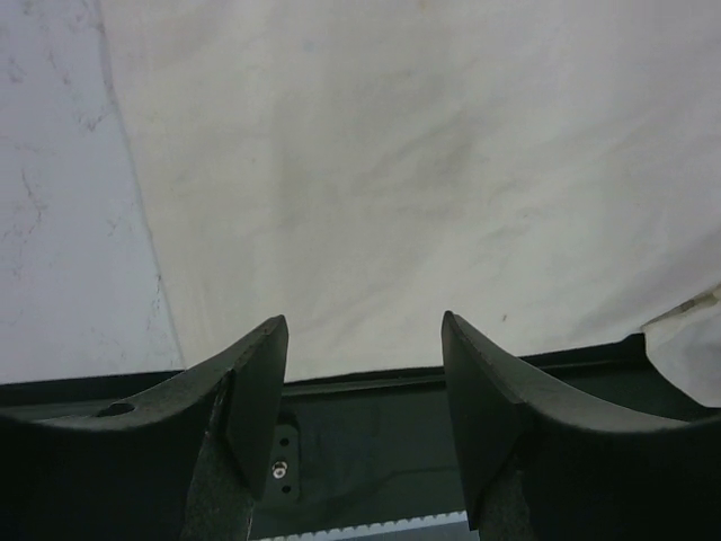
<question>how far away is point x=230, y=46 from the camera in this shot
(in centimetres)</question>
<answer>I'd estimate 23.8 cm.</answer>
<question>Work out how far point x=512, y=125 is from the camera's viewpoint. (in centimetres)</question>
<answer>The depth is 28.0 cm.</answer>
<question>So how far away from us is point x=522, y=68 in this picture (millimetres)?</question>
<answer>271 mm or so.</answer>
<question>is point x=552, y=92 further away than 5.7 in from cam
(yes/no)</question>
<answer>Yes</answer>
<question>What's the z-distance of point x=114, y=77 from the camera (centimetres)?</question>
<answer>The depth is 23.2 cm.</answer>
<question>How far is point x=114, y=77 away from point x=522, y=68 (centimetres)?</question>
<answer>Best guess: 23.5 cm.</answer>
